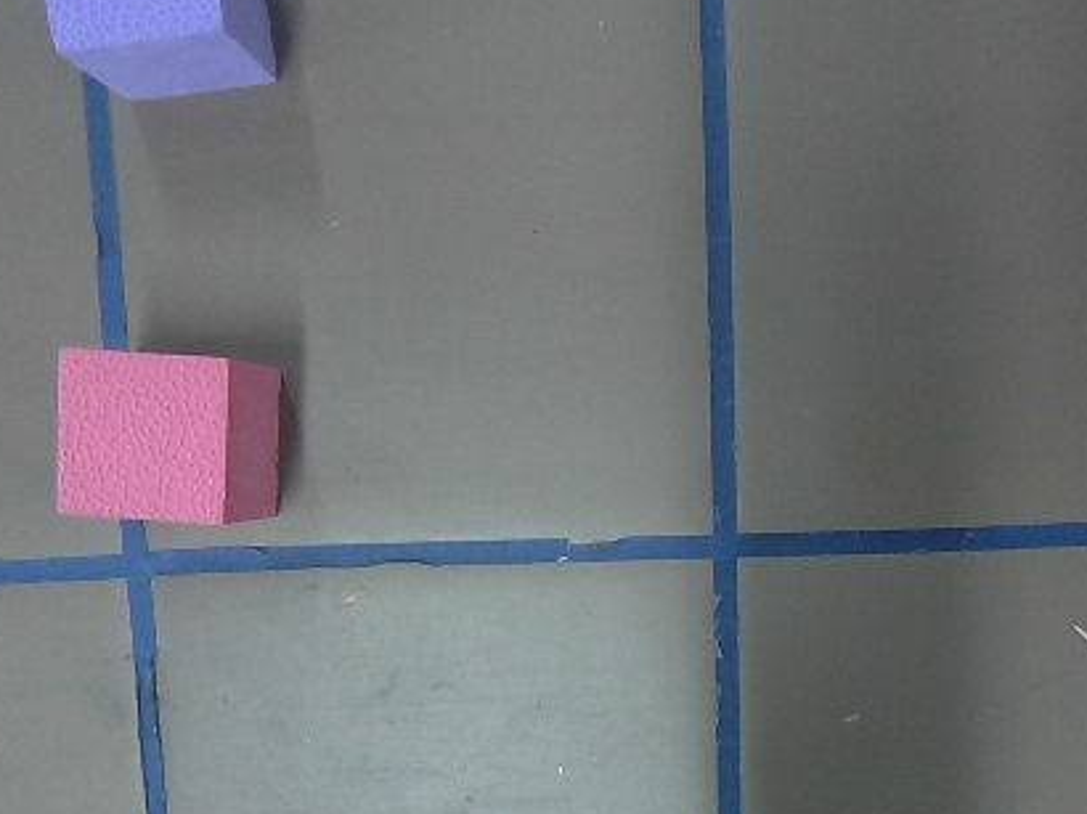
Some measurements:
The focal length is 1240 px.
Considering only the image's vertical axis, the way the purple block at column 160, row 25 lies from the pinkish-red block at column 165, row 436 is up.
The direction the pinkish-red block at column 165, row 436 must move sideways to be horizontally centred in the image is right.
